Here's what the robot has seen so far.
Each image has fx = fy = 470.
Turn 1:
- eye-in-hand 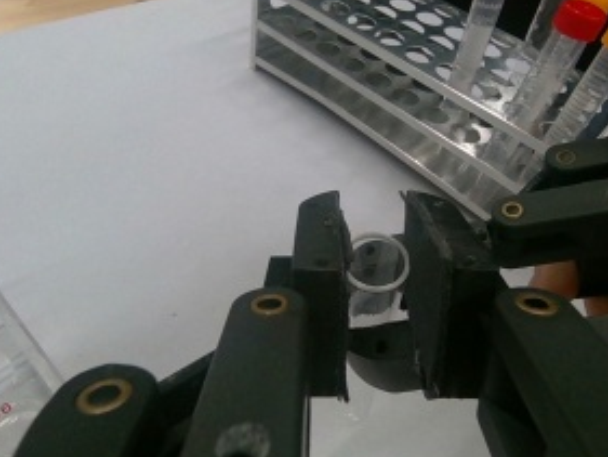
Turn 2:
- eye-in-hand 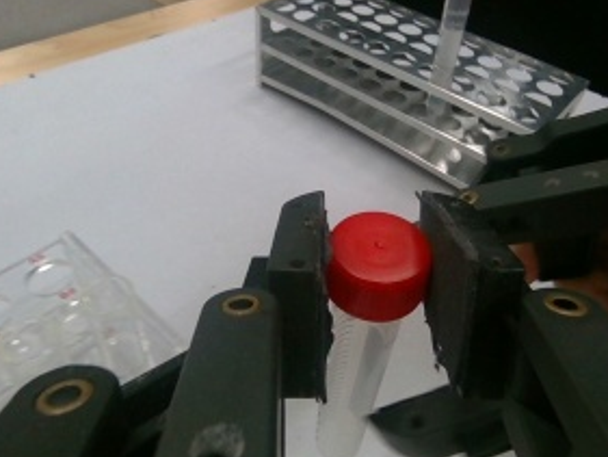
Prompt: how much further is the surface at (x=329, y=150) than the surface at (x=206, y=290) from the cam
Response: Roughly 9.9 cm.

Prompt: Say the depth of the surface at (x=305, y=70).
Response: Roughly 38.2 cm.

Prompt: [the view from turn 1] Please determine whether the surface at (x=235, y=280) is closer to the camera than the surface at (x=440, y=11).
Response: Yes.

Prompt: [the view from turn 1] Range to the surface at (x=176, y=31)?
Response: Roughly 40.0 cm.

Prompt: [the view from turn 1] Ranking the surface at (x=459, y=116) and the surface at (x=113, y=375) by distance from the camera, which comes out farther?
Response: The surface at (x=459, y=116).

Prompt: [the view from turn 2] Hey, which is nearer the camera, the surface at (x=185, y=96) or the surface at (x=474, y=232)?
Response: The surface at (x=474, y=232).

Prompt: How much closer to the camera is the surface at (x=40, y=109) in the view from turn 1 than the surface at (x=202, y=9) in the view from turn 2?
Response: 26.1 cm.

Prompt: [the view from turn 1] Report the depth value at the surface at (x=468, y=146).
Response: Roughly 28.2 cm.

